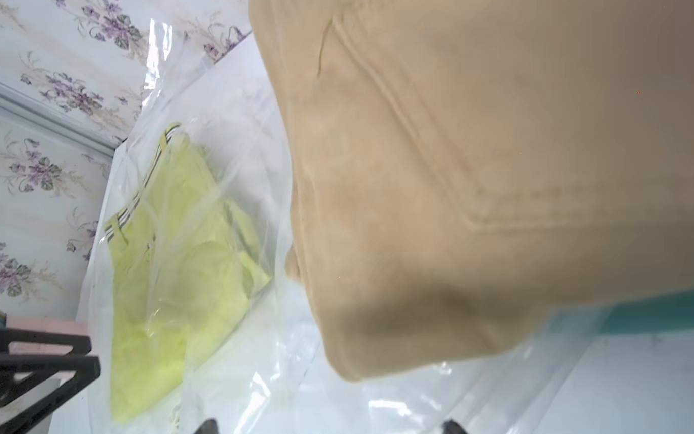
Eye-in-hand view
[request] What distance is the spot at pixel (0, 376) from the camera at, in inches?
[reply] approx. 8.0 inches
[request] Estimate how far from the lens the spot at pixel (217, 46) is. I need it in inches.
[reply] approx. 23.1 inches
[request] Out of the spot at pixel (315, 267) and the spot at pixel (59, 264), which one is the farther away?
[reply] the spot at pixel (59, 264)
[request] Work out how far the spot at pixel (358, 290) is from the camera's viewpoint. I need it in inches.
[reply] approx. 5.0 inches
